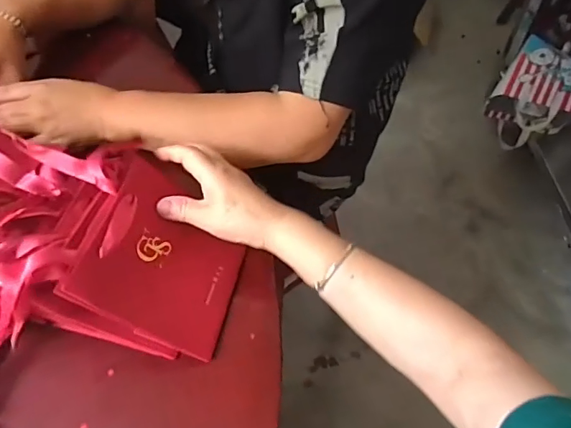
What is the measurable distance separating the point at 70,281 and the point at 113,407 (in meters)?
0.119

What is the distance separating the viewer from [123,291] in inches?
15.47

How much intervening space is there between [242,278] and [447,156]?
4.746 ft

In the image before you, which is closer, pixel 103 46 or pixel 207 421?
pixel 207 421

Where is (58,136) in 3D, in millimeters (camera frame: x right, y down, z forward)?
(-257, -89, 555)

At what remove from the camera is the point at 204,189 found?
1.430 feet

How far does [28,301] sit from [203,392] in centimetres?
15.5

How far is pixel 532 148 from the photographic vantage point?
5.478 ft

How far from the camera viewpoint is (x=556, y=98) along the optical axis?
158.0cm

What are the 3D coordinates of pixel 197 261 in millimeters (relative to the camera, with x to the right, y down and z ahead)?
(-82, 45, 448)

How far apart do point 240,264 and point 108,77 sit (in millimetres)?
478

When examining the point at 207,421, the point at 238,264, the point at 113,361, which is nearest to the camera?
the point at 207,421

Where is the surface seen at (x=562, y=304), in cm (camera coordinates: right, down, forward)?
(90.2, 29.6, 143.5)

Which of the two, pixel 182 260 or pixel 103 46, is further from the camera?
pixel 103 46

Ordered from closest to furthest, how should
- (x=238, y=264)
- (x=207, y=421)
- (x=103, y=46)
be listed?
(x=207, y=421) < (x=238, y=264) < (x=103, y=46)

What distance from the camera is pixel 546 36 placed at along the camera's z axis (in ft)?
6.573

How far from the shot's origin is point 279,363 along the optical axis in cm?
41.9

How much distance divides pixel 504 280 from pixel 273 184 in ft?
3.576

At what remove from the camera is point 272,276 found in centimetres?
47.2

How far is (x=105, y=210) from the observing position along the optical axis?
1.329ft

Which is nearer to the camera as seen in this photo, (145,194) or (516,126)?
(145,194)

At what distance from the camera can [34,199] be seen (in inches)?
17.33

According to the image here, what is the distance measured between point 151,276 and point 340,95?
296mm
